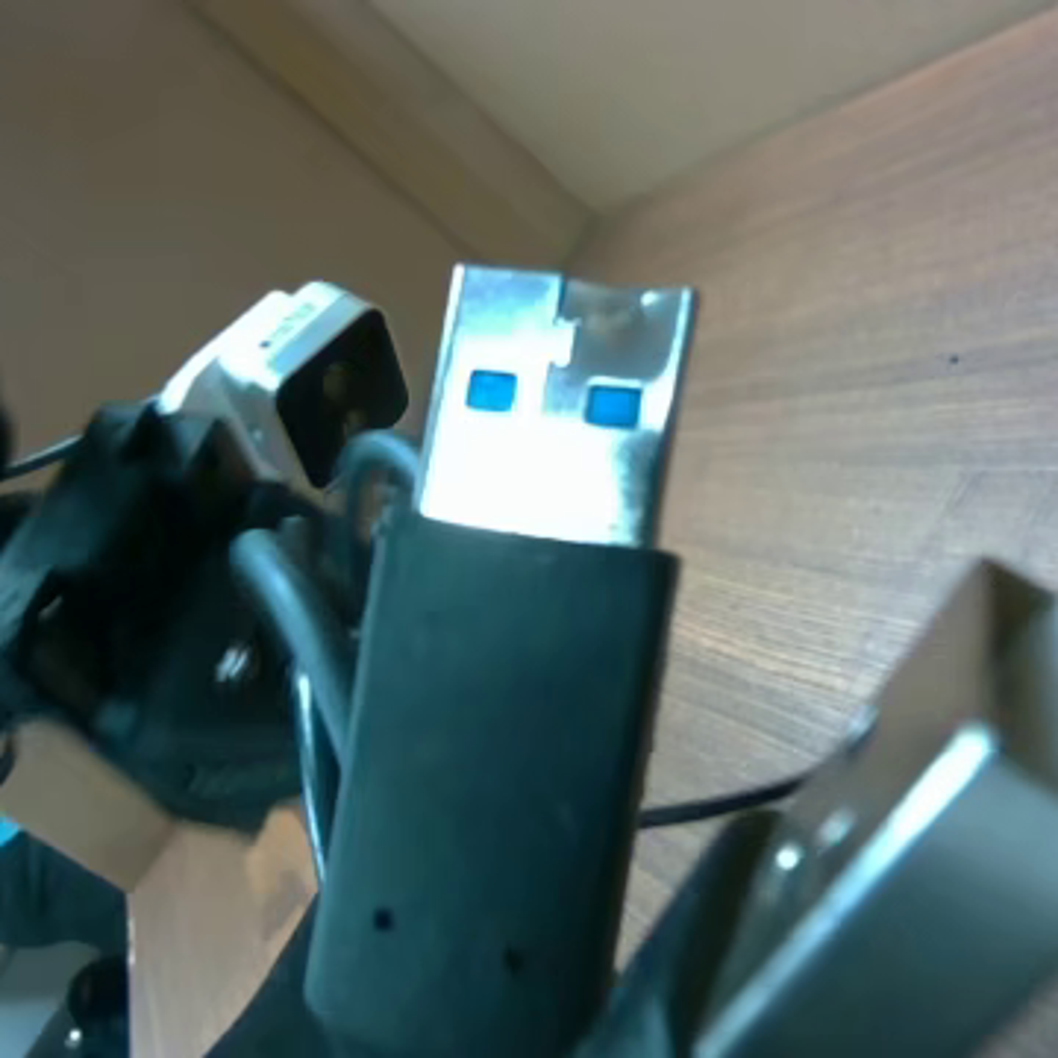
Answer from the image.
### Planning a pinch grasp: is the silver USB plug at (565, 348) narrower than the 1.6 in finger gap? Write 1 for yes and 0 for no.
1

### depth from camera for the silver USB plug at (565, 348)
3.4 in

